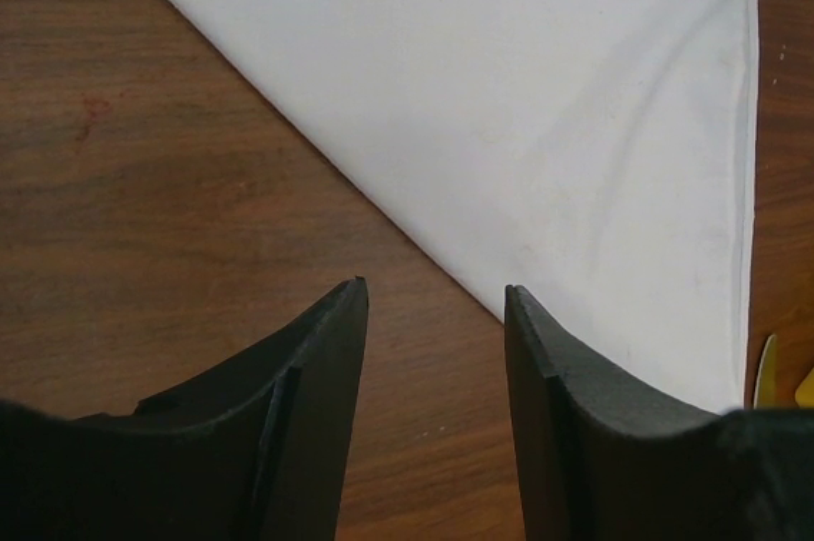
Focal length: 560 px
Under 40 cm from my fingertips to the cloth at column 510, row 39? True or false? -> true
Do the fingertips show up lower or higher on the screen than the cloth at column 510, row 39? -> lower
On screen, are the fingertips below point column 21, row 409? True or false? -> false
